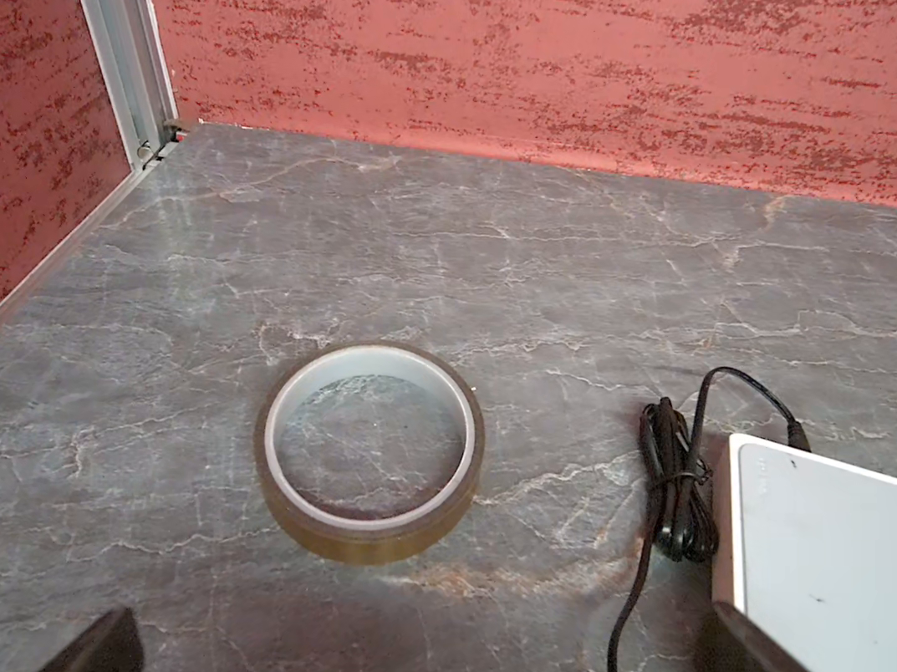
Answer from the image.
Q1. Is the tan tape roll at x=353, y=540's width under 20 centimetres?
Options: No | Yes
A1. Yes

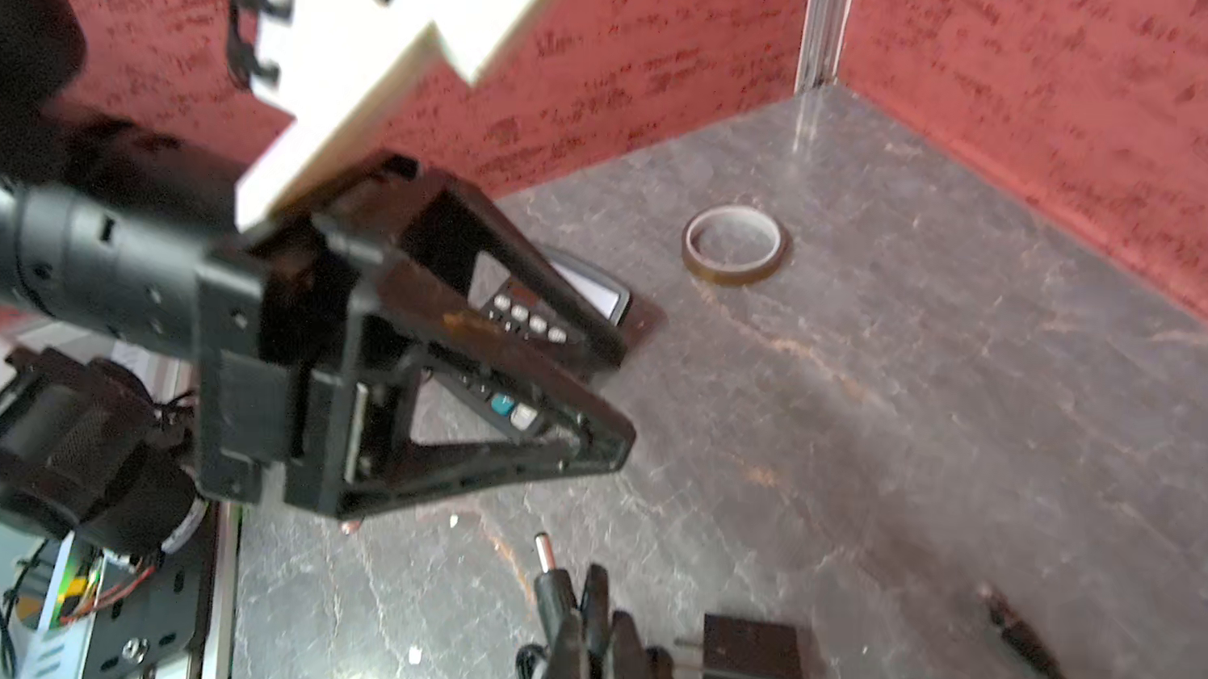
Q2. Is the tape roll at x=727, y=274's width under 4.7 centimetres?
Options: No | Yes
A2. No

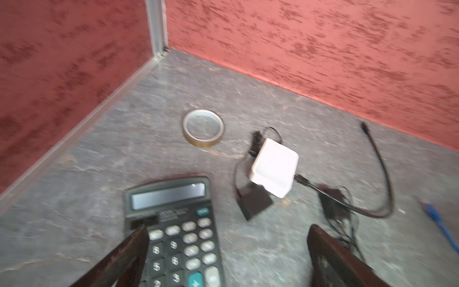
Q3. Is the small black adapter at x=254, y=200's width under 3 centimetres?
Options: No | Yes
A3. No

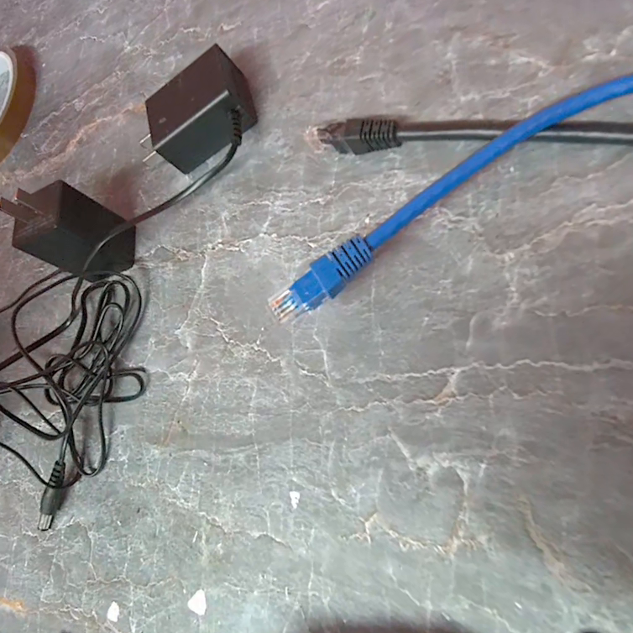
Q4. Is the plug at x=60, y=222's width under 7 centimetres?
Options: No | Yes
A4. Yes

